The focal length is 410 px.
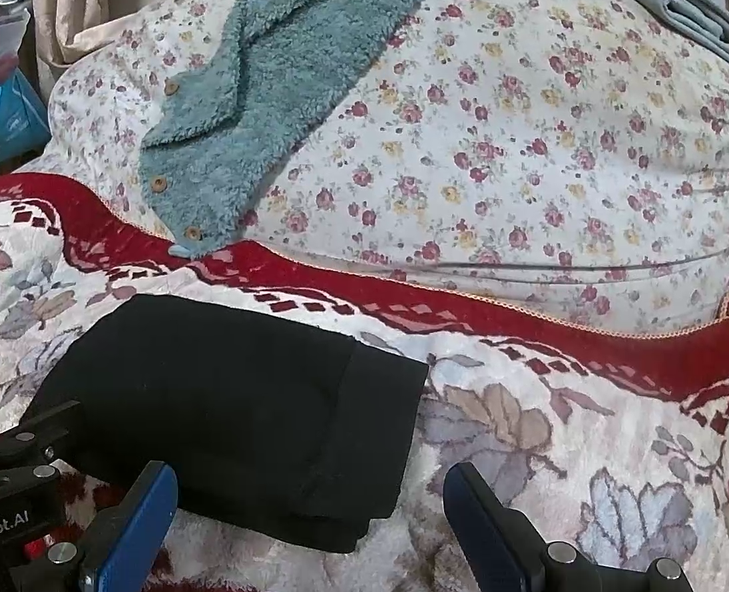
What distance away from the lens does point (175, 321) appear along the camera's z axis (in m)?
0.282

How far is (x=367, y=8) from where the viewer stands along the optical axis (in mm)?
509

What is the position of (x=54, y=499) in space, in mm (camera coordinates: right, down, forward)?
(-87, 55, 81)

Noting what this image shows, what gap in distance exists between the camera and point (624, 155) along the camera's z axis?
50.2cm

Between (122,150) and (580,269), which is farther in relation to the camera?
(122,150)

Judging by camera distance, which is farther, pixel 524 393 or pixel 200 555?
pixel 524 393

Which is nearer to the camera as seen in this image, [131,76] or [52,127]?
[131,76]

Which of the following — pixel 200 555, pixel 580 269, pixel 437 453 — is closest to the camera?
pixel 200 555

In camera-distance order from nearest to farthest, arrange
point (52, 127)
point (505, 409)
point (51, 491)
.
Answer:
1. point (51, 491)
2. point (505, 409)
3. point (52, 127)

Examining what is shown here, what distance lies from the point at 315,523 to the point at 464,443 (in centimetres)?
13.8

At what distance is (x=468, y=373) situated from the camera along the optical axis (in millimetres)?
354

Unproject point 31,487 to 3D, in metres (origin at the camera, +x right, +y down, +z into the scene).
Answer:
(-0.088, 0.049, 0.074)

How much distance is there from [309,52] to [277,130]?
0.143m

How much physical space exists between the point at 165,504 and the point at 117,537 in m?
0.028

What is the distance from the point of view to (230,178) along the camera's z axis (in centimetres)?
54.8

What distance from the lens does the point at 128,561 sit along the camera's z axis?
6.6cm

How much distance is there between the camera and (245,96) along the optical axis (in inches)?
22.64

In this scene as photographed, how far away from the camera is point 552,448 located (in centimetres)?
28.2

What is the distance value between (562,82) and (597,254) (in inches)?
9.90

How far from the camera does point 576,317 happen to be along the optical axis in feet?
1.669

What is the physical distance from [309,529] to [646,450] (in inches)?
12.41

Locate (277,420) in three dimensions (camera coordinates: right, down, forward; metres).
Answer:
(-0.049, 0.071, 0.223)

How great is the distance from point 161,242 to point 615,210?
0.687 metres
